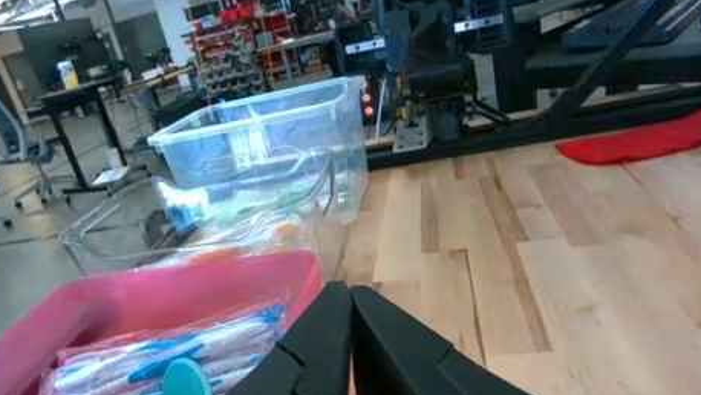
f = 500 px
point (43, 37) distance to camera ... 144.3 in
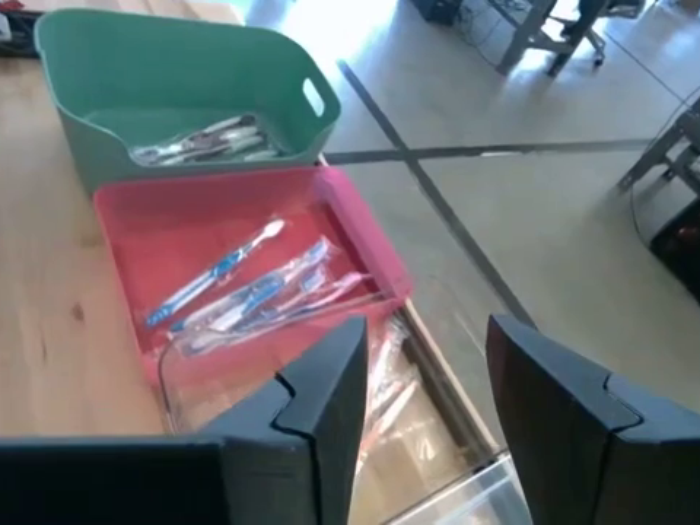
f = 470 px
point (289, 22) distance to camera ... 106.3 in
